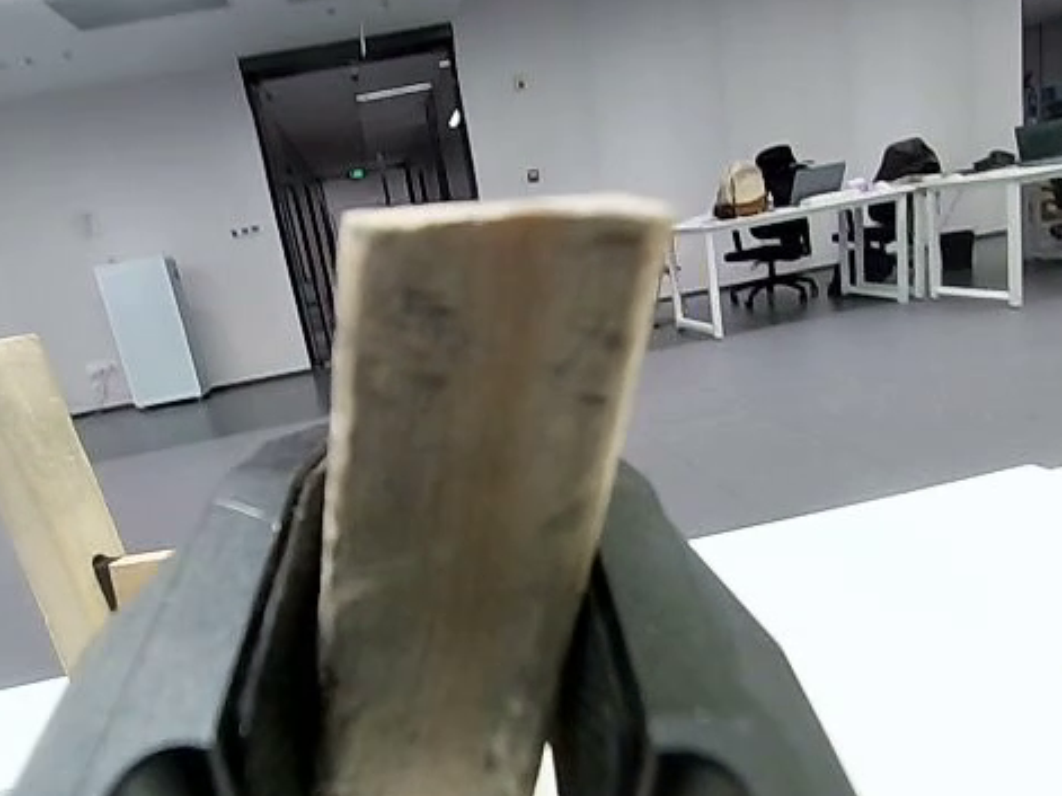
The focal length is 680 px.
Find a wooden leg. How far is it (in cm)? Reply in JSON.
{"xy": [494, 319], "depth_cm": 5.7}
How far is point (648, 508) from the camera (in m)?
0.07
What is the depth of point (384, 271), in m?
0.06
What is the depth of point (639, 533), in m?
0.07
